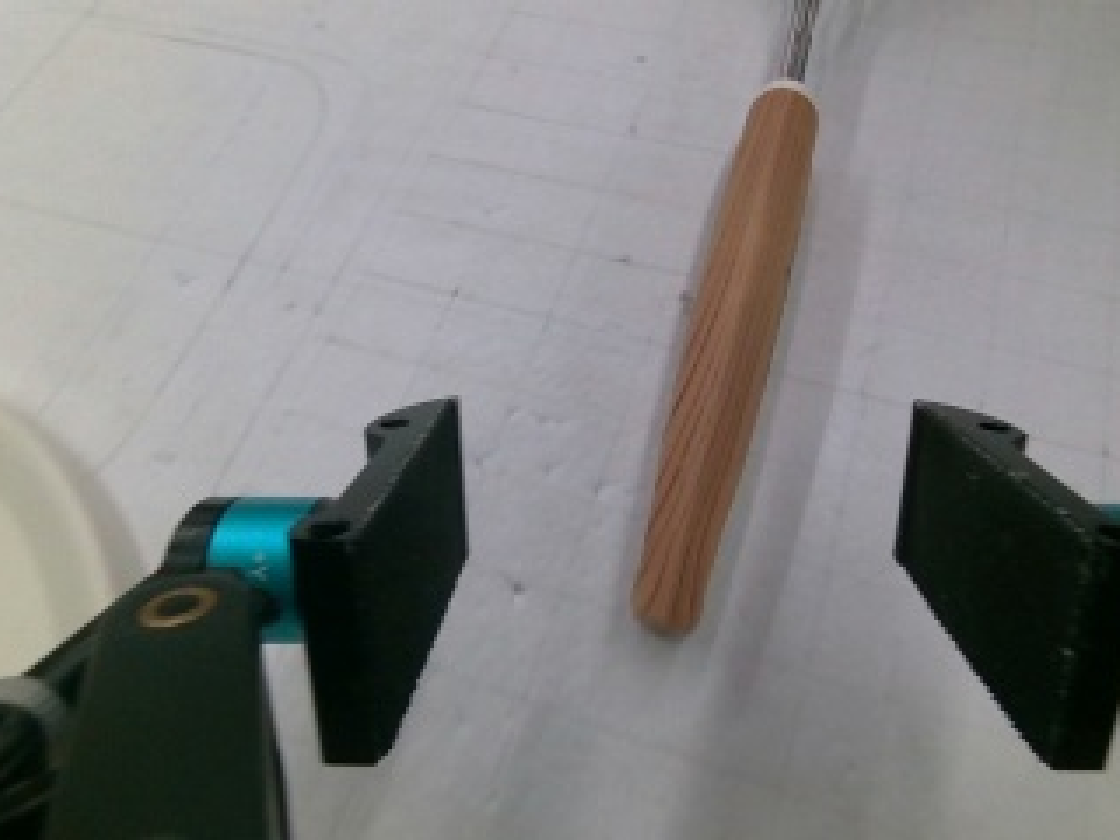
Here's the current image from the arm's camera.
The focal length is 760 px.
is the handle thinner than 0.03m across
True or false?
True.
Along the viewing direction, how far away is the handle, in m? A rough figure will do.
0.15
